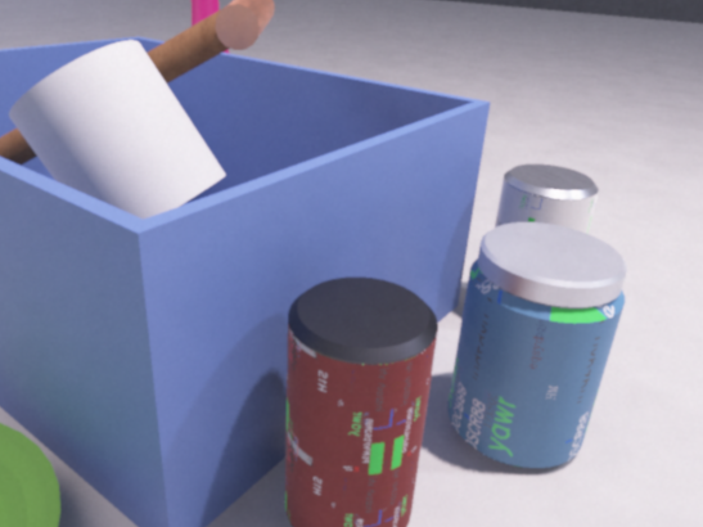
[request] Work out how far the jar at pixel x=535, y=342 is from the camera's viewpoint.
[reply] The camera is 0.312 metres from the jar at pixel x=535, y=342.
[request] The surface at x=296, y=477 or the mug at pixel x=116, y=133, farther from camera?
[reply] The mug at pixel x=116, y=133.
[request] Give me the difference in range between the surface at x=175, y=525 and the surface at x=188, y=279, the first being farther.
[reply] Around 0.045 metres, I think.
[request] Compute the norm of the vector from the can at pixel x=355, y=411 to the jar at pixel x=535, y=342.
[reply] roughly 0.112 metres
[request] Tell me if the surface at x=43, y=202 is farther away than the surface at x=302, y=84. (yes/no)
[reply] no
